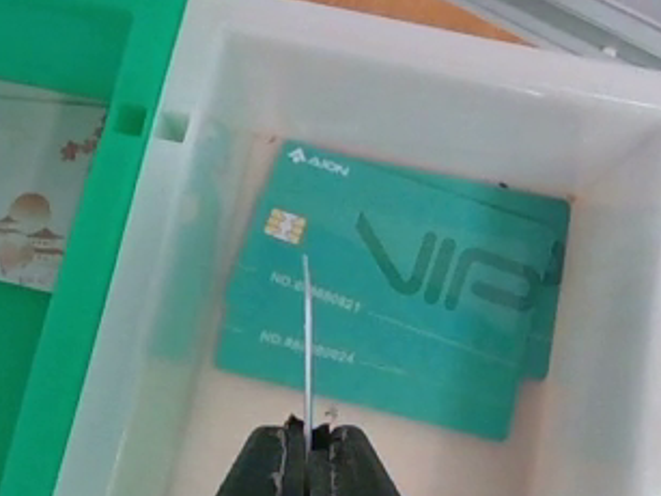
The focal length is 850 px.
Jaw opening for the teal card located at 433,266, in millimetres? Approx. 92 mm
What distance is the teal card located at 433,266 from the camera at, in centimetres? Approx. 24.6 cm
